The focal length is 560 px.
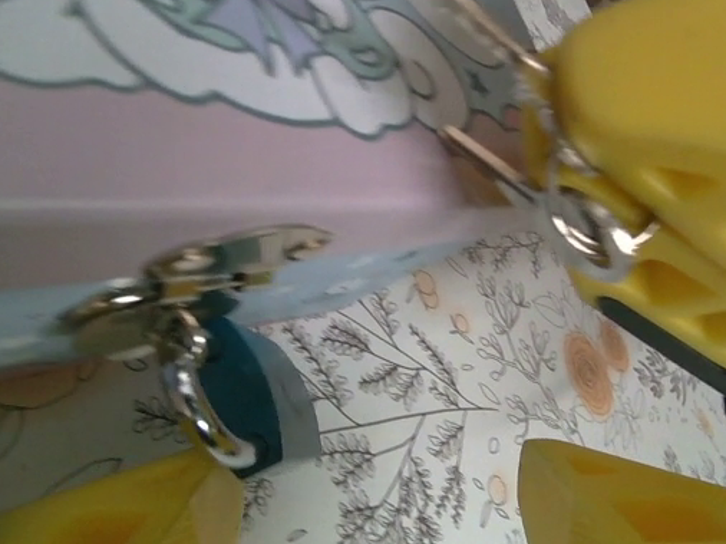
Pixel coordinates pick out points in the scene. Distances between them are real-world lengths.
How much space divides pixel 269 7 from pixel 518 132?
0.165 ft

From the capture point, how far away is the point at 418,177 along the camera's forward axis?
0.069m

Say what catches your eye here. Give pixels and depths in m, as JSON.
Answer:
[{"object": "key", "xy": [479, 155], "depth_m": 0.075}, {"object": "box", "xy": [195, 131], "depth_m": 0.048}, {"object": "teal padlock", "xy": [257, 396], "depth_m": 0.084}]

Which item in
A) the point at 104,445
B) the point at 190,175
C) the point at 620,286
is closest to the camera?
the point at 190,175

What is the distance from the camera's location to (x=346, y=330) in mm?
157

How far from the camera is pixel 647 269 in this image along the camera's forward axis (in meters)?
0.077

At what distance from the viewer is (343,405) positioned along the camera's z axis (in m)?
0.146

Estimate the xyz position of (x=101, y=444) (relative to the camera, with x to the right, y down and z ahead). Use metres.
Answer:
(-0.048, 0.032, 0.103)

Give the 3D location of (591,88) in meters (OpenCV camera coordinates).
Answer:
(0.024, -0.019, 0.058)

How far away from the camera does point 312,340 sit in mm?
147

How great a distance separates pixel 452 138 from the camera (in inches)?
2.98

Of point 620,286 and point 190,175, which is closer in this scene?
point 190,175

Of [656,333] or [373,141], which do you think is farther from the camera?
[656,333]

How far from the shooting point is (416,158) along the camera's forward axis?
70mm

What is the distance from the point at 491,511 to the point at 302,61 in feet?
0.499

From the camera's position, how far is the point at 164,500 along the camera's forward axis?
72 mm

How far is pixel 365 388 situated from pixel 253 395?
7.2 centimetres
